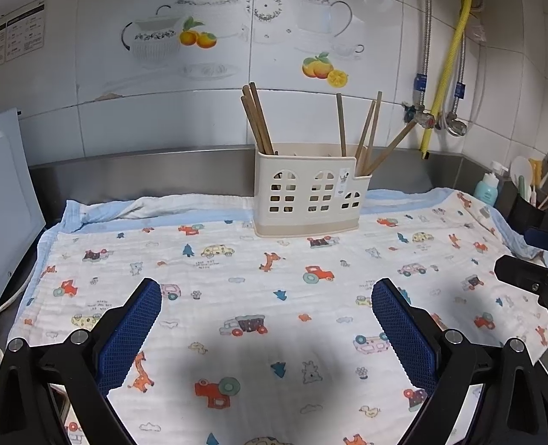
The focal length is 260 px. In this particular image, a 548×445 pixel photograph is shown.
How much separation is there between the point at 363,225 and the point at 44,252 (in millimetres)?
590

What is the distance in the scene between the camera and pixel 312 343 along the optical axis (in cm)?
27.4

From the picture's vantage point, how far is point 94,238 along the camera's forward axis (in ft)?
1.25

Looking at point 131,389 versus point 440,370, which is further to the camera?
point 131,389

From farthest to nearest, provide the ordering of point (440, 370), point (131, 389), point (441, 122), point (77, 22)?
point (441, 122), point (77, 22), point (131, 389), point (440, 370)

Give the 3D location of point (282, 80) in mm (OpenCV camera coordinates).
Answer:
(18, -261, 435)

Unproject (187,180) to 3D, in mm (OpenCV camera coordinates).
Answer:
(-162, -77, 467)

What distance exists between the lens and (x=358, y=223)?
474mm

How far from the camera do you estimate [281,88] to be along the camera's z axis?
0.44 metres

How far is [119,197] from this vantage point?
0.45 m

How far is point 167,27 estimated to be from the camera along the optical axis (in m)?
0.33

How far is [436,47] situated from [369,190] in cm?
41.5

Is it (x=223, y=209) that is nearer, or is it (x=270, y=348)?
(x=270, y=348)

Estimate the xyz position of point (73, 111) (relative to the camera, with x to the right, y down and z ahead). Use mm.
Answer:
(-376, -203, 353)

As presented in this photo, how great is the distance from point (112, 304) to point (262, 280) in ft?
0.67

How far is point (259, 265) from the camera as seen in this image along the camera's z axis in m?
0.38

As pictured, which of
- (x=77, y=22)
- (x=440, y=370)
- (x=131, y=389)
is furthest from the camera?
(x=77, y=22)

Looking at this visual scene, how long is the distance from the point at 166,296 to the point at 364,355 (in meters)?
0.25

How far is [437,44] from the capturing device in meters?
0.44

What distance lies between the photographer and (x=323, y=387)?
22.8 centimetres

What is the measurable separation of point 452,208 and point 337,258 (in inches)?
16.05

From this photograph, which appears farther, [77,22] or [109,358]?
[77,22]

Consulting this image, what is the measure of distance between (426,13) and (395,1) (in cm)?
7.3
